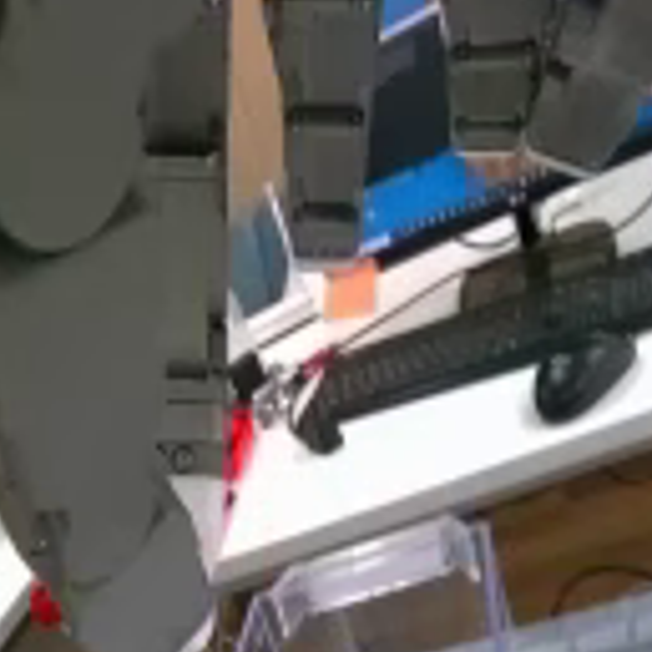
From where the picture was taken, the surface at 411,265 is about 125.9 centimetres away.
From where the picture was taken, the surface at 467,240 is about 120.9 centimetres away.
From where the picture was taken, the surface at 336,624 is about 32.4 centimetres away.
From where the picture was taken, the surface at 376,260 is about 98.9 centimetres away.
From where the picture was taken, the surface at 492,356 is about 75.1 centimetres away.
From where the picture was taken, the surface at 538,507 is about 192.7 centimetres away.
